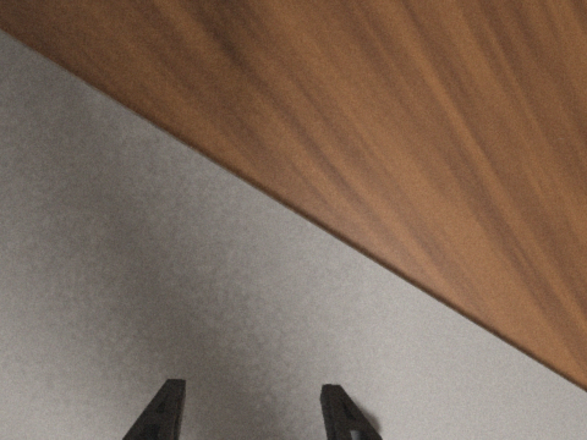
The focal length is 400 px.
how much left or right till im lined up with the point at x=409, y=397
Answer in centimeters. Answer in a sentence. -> The left-right offset of the point at x=409, y=397 with respect to the end effector is 8.1 cm right.
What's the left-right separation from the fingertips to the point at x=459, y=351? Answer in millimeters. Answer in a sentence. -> Relative to the jaws, the side-to-side position of the point at x=459, y=351 is 98 mm right.
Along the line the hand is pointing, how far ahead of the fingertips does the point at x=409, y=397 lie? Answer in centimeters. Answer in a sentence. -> Counting only the direction the gripper points, the point at x=409, y=397 is ahead of the jaw tips by 5.4 cm.
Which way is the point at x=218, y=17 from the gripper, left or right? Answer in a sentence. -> For alignment with the point at x=218, y=17, the direction of travel is left.
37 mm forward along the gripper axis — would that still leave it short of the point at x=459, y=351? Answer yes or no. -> yes
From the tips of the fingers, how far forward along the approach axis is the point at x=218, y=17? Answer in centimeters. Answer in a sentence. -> For the fingertips to be even with the point at x=218, y=17, the arm must advance 4.5 cm.
